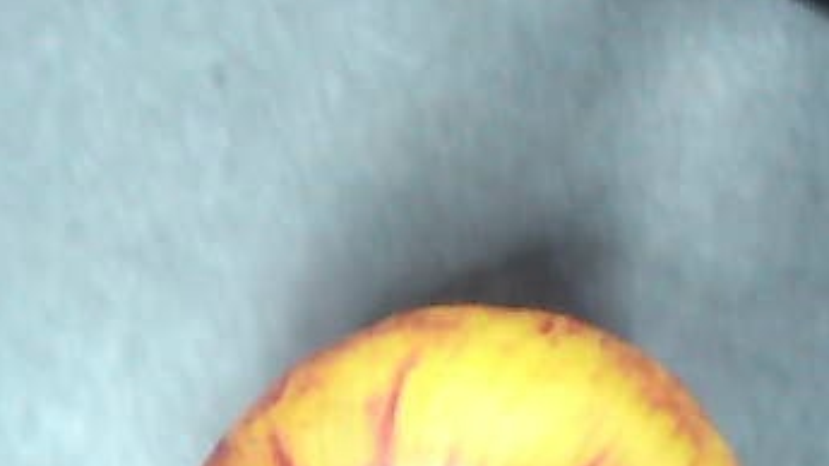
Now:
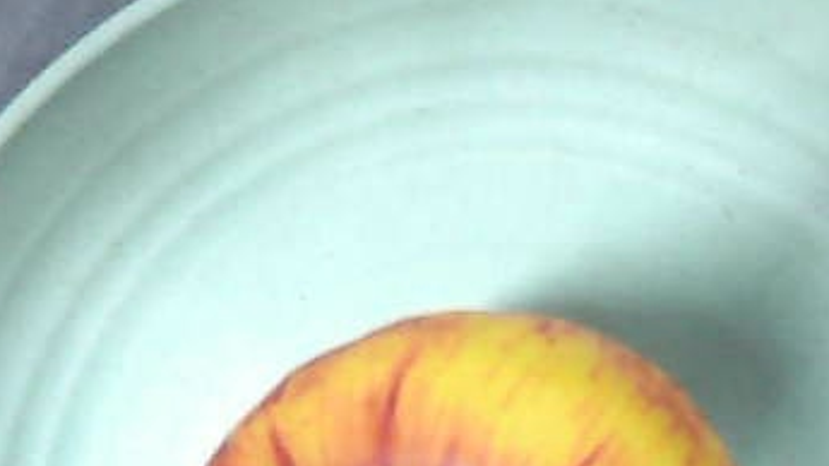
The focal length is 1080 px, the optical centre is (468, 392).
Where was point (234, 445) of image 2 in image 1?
moved
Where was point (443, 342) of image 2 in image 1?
moved
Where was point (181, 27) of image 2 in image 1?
out of view
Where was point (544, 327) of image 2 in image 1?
moved
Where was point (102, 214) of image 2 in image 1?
out of view
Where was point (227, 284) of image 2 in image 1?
out of view
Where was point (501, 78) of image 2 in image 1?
out of view
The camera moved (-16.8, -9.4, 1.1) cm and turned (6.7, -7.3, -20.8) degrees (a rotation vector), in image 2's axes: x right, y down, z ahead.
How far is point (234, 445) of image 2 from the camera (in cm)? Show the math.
Same point in image 1: it moved, so can't triangulate
Depth ≈ 11.3 cm
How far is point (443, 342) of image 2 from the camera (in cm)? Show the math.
Same point in image 1: it moved, so can't triangulate
Depth ≈ 11.2 cm
